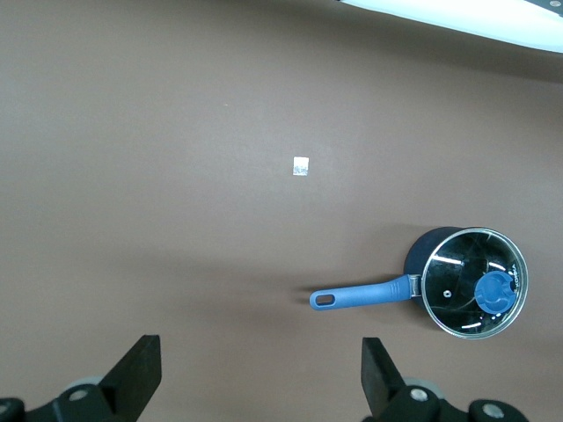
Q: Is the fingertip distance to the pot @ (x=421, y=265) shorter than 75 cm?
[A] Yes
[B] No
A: A
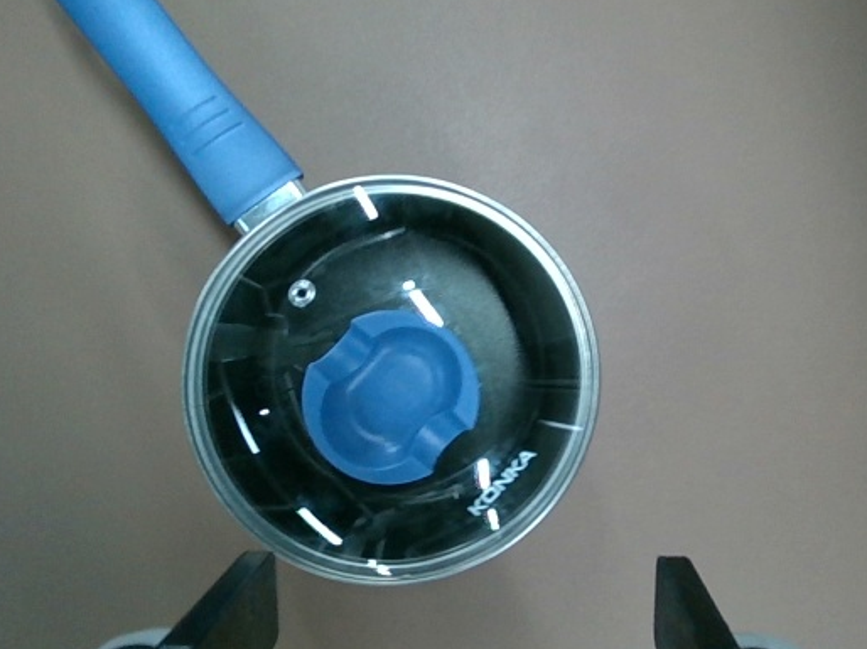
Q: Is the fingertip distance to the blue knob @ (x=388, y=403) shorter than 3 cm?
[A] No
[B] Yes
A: A
